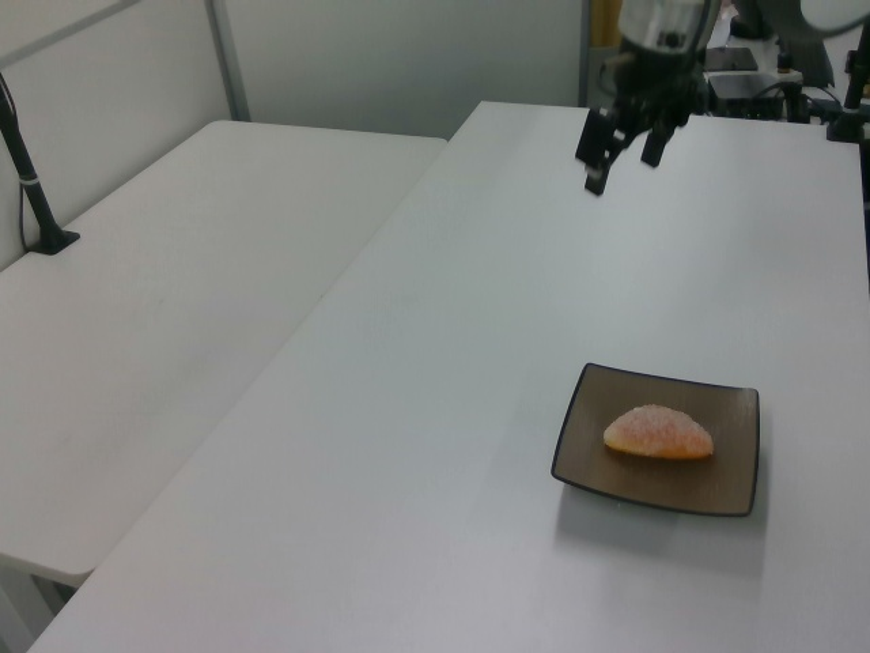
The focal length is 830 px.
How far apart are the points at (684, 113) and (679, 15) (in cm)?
17.1
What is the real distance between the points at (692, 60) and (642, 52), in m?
0.048
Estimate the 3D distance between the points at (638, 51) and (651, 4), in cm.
6.5
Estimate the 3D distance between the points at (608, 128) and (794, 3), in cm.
20.8
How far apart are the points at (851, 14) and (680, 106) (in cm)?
24.8
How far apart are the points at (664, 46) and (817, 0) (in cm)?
14.8
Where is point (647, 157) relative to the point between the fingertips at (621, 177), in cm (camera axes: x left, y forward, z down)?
-3.3, 1.6, -2.6
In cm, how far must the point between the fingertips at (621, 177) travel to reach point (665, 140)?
6.0
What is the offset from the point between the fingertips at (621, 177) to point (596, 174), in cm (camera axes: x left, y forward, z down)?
3.8, -4.9, 0.6
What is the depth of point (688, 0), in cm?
72.8
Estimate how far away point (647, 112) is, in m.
0.844
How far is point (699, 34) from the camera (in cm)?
75.6
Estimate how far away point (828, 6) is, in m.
0.641
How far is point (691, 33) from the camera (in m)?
0.751
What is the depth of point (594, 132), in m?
0.831
